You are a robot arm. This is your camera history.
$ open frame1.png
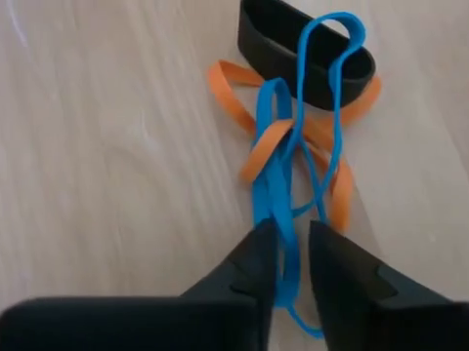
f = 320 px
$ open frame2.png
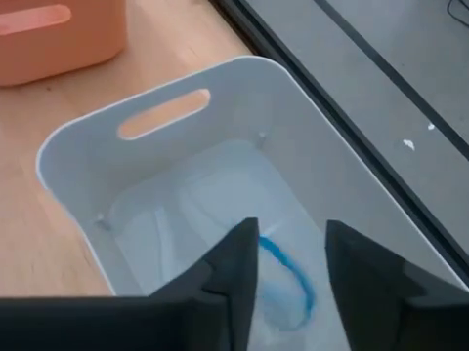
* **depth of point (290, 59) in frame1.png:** 11.3 cm
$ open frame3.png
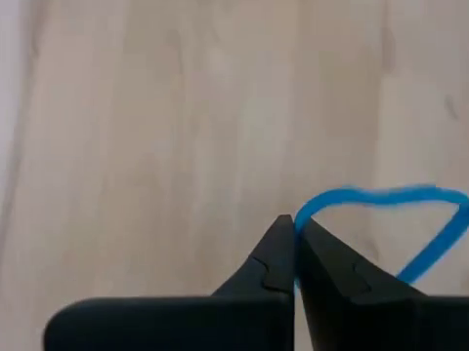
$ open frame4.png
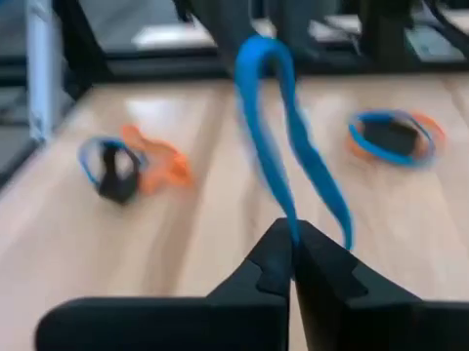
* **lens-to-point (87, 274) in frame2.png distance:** 20.7 cm
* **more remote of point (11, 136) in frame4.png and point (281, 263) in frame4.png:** Point (11, 136) in frame4.png
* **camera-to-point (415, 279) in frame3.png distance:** 15.1 cm
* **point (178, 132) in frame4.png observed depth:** 33.9 cm
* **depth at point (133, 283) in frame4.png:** 21.9 cm
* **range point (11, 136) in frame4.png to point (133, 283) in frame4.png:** 25.8 cm
